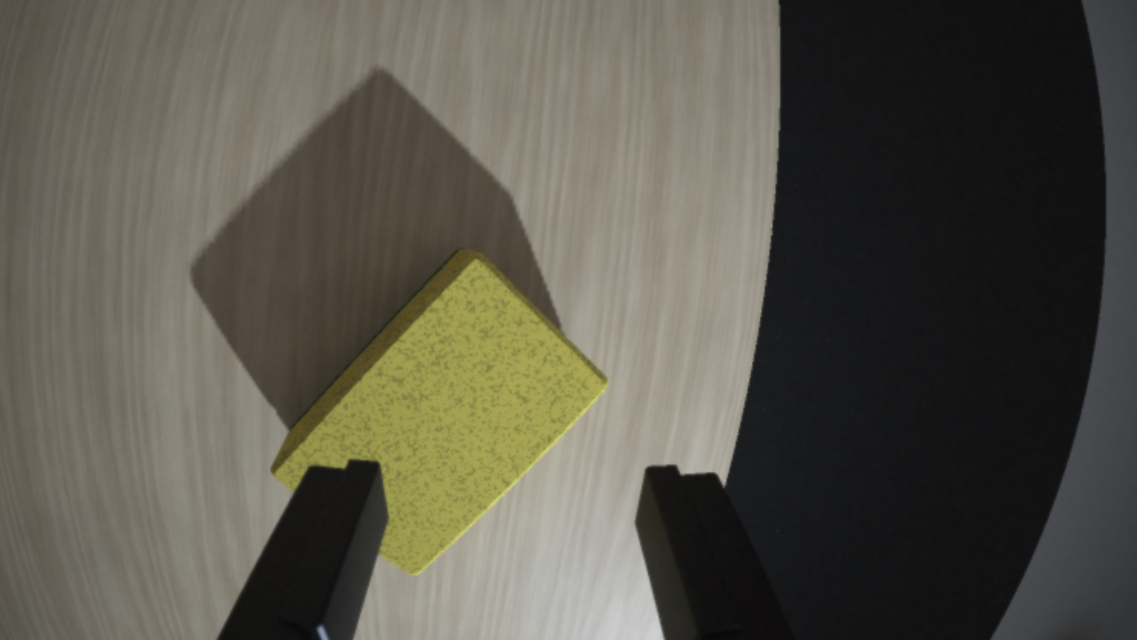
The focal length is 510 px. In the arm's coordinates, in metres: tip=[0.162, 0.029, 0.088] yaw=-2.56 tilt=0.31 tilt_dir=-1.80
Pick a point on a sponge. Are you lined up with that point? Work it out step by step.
Sponge: at (446, 406)
Spot straight below the gripper: (463, 389)
Offset right in the picture ≈ -0.005 m
Offset up in the picture ≈ -0.005 m
Picture right, in the arm's axes = (cos(yaw), sin(yaw)) = (cos(-2.56), sin(-2.56)) = (-0.836, -0.549)
Picture up, in the arm's axes = (-sin(yaw), cos(yaw)) = (0.549, -0.836)
Move = offset right · picture right + offset up · picture up = -0.005 · (-0.836, -0.549) + (-0.005) · (0.549, -0.836) = (0.001, 0.007) m
Goal = tip + move = (0.162, 0.029) + (0.001, 0.007) = (0.163, 0.036) m
Length of the move = √(0.001² + 0.007²) = 0.007 m
Lined up (within 0.02 m)? 0.007 < 0.02, so yes
